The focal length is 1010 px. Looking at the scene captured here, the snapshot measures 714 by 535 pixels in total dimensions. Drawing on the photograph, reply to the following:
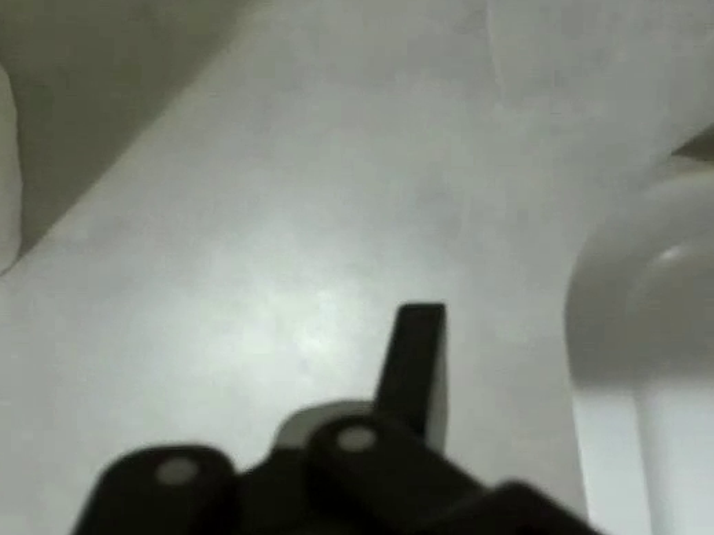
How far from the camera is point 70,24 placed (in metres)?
0.359

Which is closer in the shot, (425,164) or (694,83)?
(694,83)

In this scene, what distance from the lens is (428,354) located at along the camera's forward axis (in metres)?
0.137

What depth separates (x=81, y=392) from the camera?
0.384 metres

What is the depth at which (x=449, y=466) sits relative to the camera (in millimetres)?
111

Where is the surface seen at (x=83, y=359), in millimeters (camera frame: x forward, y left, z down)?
(381, 94, 32)

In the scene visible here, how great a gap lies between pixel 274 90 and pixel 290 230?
47 millimetres

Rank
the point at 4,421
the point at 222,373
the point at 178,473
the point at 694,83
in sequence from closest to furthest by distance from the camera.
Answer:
the point at 178,473 < the point at 694,83 < the point at 222,373 < the point at 4,421

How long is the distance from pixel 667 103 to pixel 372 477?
0.737 ft

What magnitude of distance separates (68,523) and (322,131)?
0.174 meters

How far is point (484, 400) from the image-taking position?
0.337 metres

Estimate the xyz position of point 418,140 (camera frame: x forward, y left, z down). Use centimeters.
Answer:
(32.9, -2.0, -4.1)

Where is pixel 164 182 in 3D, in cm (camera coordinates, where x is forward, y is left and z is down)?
(35.9, 6.4, -2.9)

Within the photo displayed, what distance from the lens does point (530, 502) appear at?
0.096 metres

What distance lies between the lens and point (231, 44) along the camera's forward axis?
1.124 feet

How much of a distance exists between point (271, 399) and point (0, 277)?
0.107 metres

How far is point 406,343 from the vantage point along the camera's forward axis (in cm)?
14.1

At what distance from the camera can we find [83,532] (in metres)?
0.105

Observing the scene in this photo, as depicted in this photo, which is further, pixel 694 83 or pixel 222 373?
pixel 222 373

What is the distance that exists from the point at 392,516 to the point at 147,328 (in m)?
0.279

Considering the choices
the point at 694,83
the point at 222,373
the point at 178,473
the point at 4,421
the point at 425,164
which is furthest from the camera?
the point at 4,421

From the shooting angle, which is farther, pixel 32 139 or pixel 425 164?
pixel 32 139

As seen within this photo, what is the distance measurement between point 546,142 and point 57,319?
0.185m
